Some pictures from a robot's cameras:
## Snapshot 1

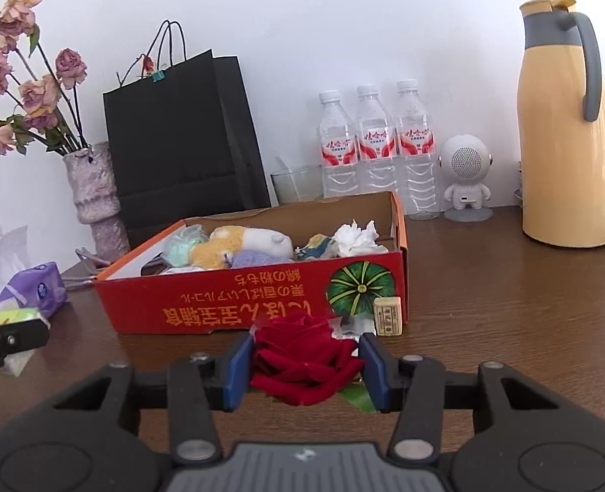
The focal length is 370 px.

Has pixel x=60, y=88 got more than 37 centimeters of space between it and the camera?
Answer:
yes
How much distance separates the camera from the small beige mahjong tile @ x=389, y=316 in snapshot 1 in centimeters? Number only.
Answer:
29.3
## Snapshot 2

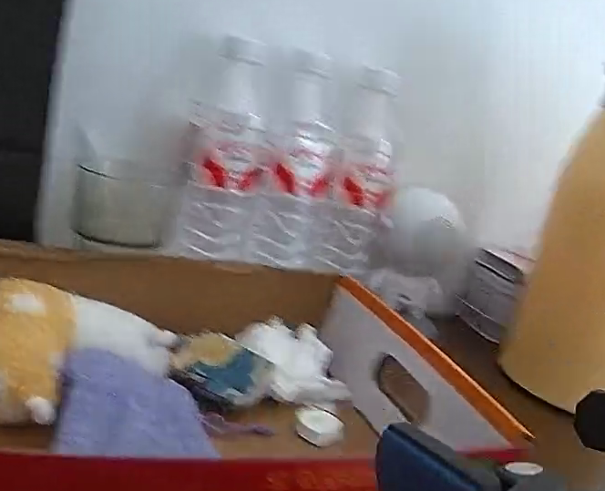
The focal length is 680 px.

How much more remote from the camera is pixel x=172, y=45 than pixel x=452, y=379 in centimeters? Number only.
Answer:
15.8
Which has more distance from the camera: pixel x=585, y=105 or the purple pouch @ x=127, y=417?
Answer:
pixel x=585, y=105
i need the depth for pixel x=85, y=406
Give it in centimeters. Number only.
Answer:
33.2
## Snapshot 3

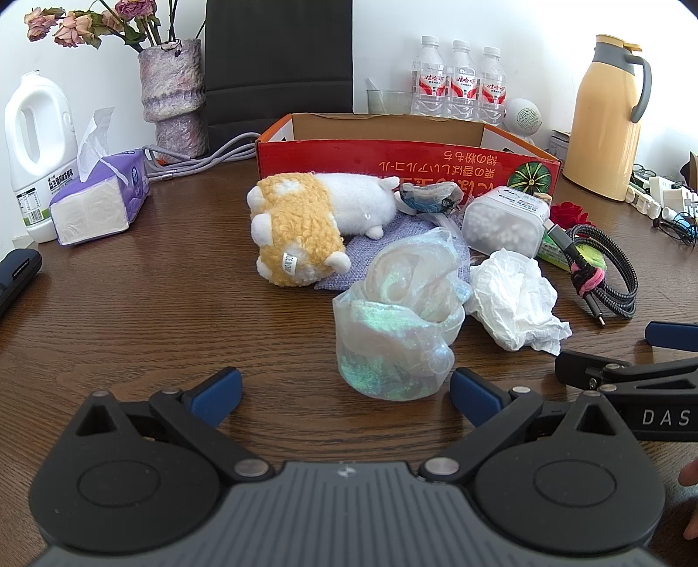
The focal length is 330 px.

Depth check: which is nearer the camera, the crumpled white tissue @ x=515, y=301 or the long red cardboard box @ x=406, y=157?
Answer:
crumpled white tissue
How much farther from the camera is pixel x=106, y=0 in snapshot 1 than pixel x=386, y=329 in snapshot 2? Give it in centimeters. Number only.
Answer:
14.5
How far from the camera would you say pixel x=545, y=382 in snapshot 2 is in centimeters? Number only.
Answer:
55.0
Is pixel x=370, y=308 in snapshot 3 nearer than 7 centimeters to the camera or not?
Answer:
no
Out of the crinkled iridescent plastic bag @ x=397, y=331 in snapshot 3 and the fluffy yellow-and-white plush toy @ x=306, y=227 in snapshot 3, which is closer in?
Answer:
crinkled iridescent plastic bag
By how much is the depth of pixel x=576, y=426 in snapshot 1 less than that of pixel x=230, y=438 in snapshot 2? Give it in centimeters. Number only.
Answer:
33.0
